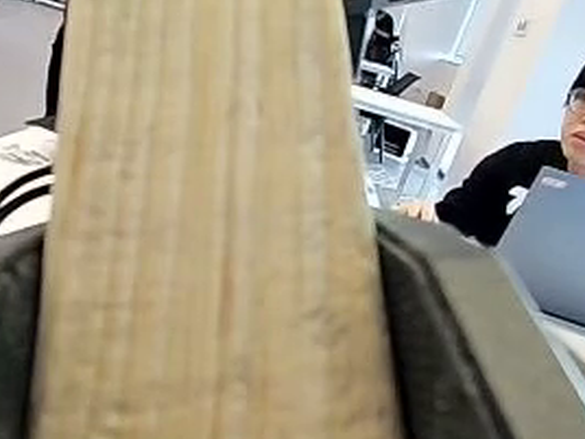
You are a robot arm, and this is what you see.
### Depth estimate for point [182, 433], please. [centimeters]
7.1 cm

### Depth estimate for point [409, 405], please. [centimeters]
7.3 cm

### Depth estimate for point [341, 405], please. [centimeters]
7.3 cm

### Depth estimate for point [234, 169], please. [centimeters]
8.4 cm

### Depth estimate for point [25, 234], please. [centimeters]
7.6 cm

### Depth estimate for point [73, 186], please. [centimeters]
8.0 cm

